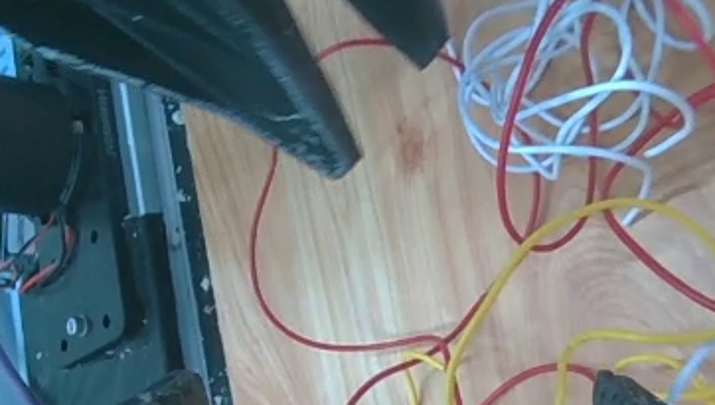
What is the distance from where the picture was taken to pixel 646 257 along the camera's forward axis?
21.6 centimetres

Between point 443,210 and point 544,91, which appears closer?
point 544,91

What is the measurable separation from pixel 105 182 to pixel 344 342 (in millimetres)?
159

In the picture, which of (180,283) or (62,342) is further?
(62,342)

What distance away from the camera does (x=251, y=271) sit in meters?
0.33

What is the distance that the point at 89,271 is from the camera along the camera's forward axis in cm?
39.6

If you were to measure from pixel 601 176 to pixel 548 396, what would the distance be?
63 mm

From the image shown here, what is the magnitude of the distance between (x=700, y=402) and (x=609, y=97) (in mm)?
85

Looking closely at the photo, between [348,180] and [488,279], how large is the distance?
70 millimetres

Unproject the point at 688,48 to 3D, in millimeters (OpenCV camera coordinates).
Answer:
(85, -39, 216)

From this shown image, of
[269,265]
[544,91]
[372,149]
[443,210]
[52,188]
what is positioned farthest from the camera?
[52,188]

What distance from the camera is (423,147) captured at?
0.28m

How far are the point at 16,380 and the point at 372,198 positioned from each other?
247 mm

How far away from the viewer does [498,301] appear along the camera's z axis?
24.9cm

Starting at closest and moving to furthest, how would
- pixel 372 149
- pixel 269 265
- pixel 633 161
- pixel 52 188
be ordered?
pixel 633 161 < pixel 372 149 < pixel 269 265 < pixel 52 188

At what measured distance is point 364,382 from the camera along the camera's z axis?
0.28m

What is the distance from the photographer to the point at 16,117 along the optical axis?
1.263ft

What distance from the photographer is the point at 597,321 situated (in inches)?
8.86

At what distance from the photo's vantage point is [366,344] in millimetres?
284

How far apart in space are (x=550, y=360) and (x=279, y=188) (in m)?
0.13

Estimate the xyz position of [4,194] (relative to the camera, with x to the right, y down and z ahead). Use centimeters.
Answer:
(-15.4, -0.2, 38.7)

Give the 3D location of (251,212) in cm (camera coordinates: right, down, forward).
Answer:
(-4.0, 0.5, 33.6)

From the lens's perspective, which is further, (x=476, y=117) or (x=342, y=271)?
(x=342, y=271)
